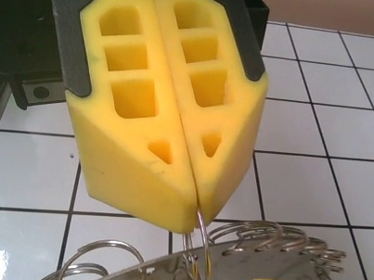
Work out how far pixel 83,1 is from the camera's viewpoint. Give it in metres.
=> 0.098 m
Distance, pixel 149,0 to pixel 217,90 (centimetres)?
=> 3.0 cm
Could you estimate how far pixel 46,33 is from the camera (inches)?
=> 5.1 in
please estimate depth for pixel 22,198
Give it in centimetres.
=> 36.6 cm
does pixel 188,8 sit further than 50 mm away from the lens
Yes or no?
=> yes
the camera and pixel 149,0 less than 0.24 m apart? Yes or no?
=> yes
